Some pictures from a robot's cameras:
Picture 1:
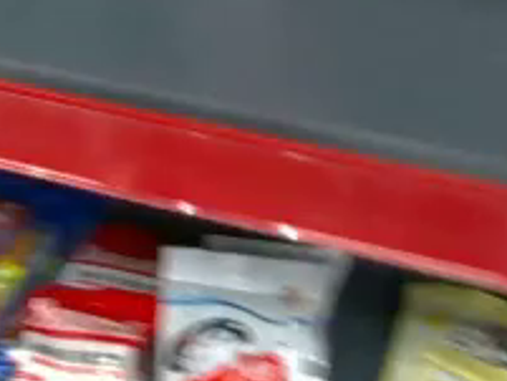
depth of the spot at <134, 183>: 355 millimetres.
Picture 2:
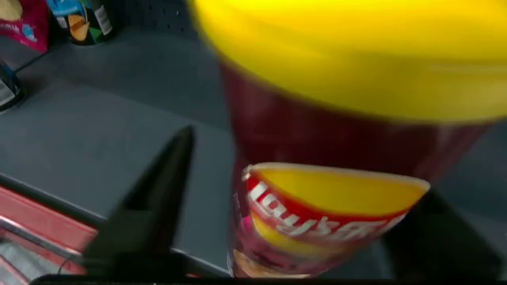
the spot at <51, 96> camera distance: 313 millimetres.
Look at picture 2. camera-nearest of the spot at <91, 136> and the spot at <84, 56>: The spot at <91, 136>.
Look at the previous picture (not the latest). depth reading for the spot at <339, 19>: 398 millimetres.
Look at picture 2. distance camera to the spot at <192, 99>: 321 millimetres.
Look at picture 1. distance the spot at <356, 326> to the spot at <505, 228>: 464 millimetres.
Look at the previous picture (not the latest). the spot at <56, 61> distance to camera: 361 millimetres.
